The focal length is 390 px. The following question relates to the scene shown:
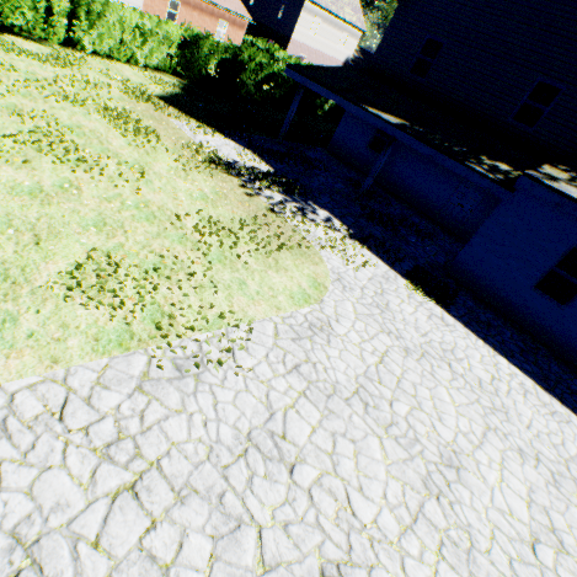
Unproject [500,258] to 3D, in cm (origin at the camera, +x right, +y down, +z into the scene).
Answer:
(618, -86, 1238)

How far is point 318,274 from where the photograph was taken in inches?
367

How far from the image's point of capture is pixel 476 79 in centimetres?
1677

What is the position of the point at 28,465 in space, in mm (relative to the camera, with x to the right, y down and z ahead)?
(-2502, 1708, 3521)

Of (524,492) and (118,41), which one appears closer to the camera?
(524,492)

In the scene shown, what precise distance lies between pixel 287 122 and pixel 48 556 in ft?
57.1

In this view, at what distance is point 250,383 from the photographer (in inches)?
223

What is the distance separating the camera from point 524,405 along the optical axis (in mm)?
8587

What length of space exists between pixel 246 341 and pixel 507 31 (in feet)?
54.9

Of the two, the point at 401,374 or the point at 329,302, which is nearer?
the point at 401,374

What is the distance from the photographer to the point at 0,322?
4.57 meters

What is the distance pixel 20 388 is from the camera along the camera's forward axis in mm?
4054

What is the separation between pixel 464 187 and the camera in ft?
57.6

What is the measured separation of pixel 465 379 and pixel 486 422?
42.2 inches

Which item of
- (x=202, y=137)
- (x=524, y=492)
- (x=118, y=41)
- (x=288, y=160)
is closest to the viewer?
(x=524, y=492)

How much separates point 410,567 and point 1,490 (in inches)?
171

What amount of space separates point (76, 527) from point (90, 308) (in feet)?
9.71

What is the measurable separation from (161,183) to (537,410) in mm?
9785

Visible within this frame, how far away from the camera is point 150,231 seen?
7.69 m

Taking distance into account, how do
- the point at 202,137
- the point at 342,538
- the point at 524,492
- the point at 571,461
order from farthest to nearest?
the point at 202,137 → the point at 571,461 → the point at 524,492 → the point at 342,538

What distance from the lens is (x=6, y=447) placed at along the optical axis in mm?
3551

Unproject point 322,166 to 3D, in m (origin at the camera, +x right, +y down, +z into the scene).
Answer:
(1.45, -5.42, 17.93)

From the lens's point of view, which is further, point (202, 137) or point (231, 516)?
point (202, 137)
